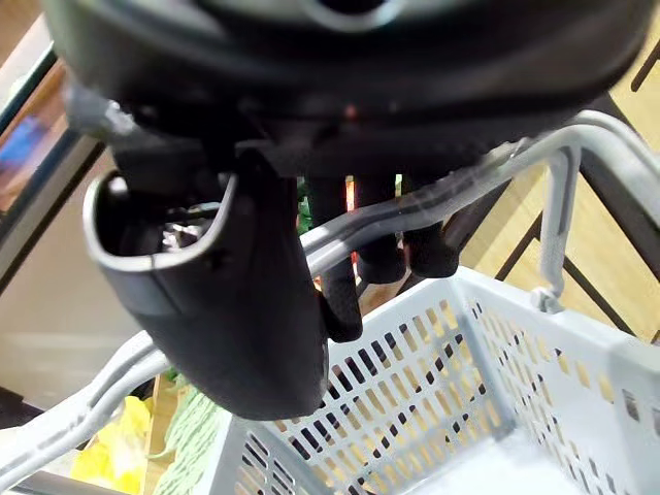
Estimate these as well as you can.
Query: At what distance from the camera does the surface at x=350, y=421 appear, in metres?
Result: 0.338 metres
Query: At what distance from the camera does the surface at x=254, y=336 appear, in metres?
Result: 0.066 metres
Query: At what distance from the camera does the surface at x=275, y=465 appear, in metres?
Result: 0.297 metres
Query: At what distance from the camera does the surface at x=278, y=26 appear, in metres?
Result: 0.040 metres
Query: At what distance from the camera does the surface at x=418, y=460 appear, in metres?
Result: 0.362 metres
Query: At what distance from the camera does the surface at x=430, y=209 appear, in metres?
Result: 0.086 metres
